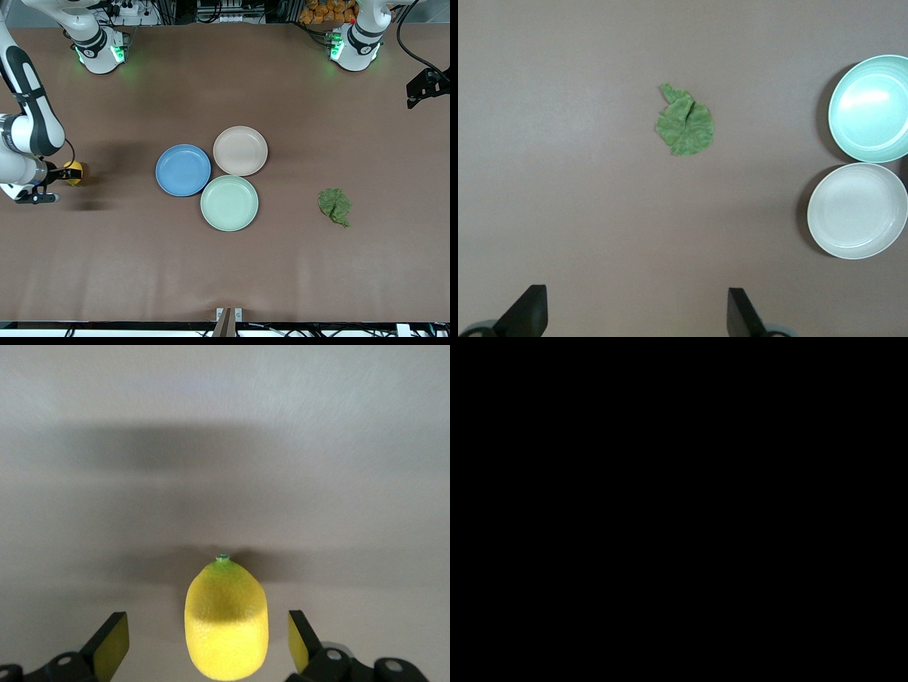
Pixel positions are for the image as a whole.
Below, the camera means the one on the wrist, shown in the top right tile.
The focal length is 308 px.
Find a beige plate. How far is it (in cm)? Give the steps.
Pixel: (858, 209)
Edge pixels: (857, 163), (857, 258)
Size in pixels = 258 - 163 = 95 px
Real size ≈ 19.8 cm
Distance = focal length * real size / size in pixels = 308 * 19.8 / 95 = 64.2 cm
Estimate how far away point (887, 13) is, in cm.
56.7
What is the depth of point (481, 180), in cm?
63.6
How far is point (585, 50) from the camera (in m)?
0.59
